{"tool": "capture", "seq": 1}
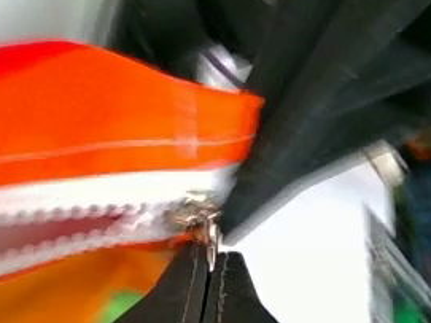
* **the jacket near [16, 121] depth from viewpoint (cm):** 12.7
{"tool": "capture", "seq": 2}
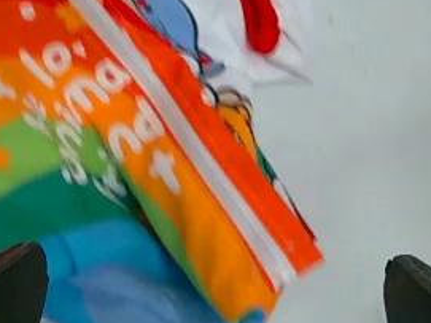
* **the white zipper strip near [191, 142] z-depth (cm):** 41.0
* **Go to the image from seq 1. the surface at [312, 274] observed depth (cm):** 65.4
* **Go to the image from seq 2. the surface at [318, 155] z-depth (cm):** 57.6
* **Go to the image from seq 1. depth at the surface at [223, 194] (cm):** 14.9
